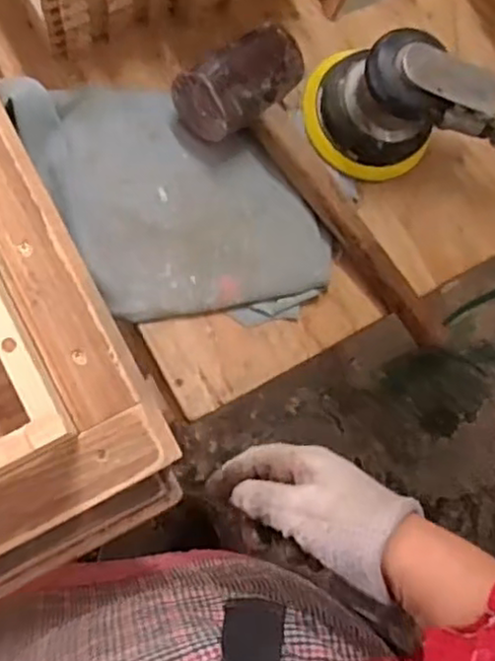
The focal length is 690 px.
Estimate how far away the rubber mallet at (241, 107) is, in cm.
55.0
